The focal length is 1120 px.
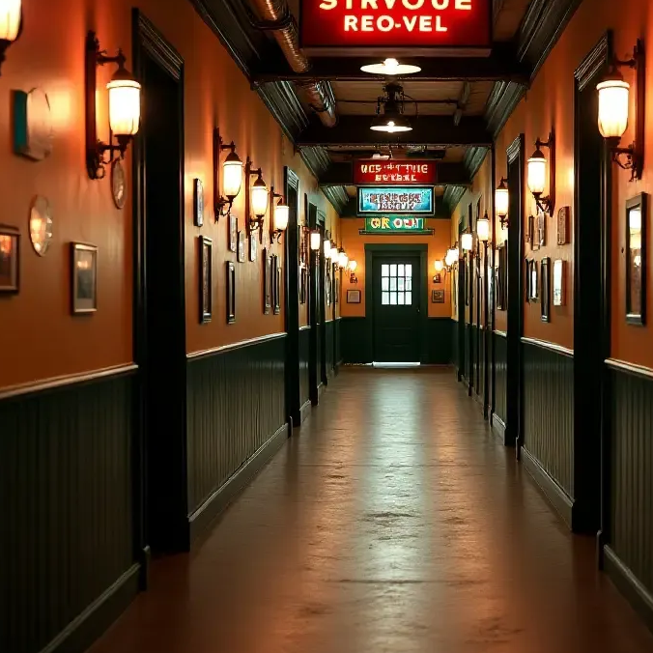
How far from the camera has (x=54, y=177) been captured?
448 cm

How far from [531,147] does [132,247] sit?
16.4 ft

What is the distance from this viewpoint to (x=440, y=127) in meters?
13.5

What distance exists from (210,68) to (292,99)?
12.8ft

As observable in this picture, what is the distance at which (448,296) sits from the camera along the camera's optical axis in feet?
81.8

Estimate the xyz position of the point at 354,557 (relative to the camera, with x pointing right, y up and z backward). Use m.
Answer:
(0.16, -1.31, -6.41)

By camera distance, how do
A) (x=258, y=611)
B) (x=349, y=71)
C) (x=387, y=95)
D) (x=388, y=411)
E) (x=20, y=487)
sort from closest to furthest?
1. (x=20, y=487)
2. (x=258, y=611)
3. (x=349, y=71)
4. (x=387, y=95)
5. (x=388, y=411)

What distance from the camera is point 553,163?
27.4 ft

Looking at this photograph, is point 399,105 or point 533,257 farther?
point 399,105

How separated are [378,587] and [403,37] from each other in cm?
280

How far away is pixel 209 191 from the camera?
782 cm

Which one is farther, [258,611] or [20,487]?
[258,611]

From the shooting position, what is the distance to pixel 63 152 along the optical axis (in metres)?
4.60

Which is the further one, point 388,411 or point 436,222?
point 436,222

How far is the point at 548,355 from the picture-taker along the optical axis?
27.8 ft

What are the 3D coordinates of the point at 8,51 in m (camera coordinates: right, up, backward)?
(-1.09, 0.95, -3.91)

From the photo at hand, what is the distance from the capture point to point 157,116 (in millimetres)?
6691

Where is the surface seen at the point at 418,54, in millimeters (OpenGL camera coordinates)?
(476, 1404, -5751)

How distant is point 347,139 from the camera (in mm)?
13567

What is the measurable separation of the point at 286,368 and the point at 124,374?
7171 mm

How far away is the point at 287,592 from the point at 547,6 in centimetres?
453

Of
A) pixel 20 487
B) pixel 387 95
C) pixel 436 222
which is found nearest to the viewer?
pixel 20 487

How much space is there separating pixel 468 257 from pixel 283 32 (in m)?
10.6
